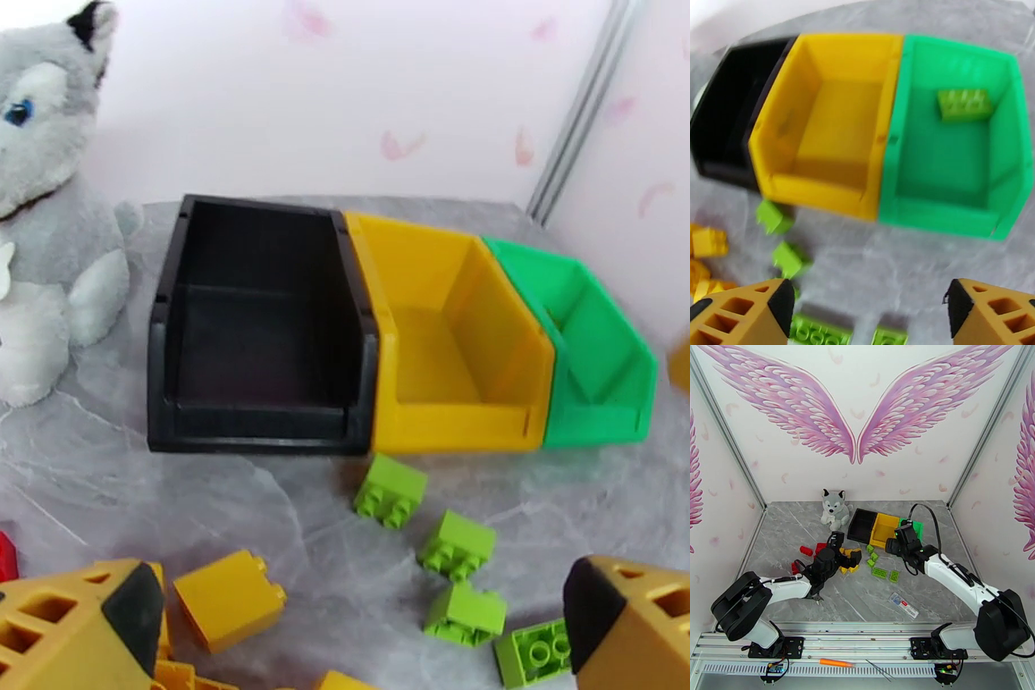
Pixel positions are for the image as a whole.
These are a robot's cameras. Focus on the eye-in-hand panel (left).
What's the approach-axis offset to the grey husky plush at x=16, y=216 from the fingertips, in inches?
~5.7 inches.
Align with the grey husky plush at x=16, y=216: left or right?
Left.
